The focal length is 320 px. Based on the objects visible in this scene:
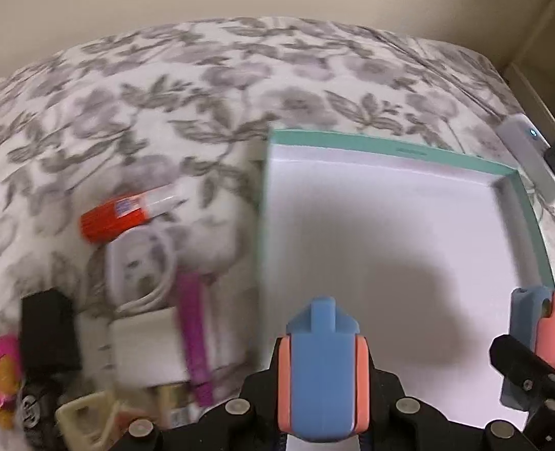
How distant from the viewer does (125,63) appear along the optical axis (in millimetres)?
317

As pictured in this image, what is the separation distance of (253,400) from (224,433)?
17mm

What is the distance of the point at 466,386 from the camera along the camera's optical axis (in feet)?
0.546

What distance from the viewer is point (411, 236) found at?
22.0cm

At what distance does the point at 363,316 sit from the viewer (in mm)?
190

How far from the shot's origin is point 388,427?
0.212 ft

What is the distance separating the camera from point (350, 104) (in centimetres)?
28.9

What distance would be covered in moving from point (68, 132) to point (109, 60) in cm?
13.2

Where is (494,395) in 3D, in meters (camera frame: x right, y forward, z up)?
(0.154, 0.162, -0.120)

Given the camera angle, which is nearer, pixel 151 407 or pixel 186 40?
pixel 151 407

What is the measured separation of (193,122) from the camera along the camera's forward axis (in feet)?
0.873

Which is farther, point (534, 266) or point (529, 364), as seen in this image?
point (534, 266)

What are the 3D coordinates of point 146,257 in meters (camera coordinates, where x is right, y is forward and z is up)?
(-0.092, 0.206, -0.020)

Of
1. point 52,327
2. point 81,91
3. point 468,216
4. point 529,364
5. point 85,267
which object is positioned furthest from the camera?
point 81,91

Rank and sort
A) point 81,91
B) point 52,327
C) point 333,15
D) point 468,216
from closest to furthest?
point 52,327 < point 468,216 < point 81,91 < point 333,15

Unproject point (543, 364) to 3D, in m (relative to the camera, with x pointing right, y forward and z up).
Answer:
(0.114, 0.090, -0.057)

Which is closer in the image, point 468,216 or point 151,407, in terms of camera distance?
point 151,407

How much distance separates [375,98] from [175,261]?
248 millimetres

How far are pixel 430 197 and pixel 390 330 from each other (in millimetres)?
120

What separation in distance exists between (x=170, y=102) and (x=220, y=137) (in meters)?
0.075

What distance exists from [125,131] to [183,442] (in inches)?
10.64

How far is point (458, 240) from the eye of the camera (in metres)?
0.221

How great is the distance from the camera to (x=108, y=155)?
0.248 meters
